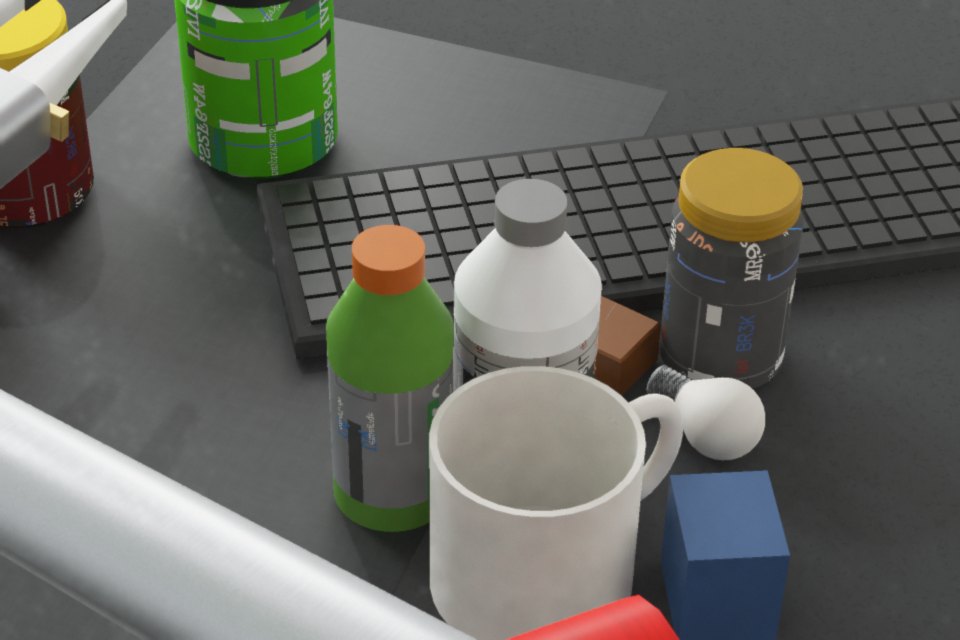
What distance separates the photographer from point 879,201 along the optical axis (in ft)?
3.50

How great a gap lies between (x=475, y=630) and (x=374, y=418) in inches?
3.88

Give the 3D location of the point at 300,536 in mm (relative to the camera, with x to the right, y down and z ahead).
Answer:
(-80, 96, 904)

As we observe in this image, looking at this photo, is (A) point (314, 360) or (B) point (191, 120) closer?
(A) point (314, 360)

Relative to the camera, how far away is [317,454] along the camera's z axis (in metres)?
0.94

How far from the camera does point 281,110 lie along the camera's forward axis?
42.12 inches

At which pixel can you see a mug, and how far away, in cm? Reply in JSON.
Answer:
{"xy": [538, 466], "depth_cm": 89.8}

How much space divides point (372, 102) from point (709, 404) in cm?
33.1

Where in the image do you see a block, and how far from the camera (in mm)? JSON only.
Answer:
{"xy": [724, 556], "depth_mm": 825}

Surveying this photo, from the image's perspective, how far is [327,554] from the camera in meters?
0.90

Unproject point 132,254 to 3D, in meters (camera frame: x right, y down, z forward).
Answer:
(-0.180, -0.034, 1.052)

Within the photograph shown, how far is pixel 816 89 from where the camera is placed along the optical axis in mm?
1176

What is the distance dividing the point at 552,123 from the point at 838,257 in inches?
7.71

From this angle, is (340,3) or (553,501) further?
(340,3)

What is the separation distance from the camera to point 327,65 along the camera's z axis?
1.08 meters

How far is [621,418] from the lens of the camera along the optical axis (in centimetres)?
85.0

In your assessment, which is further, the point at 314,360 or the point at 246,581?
the point at 314,360

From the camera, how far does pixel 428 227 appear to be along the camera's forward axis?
1.04m

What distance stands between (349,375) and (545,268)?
9.3 cm
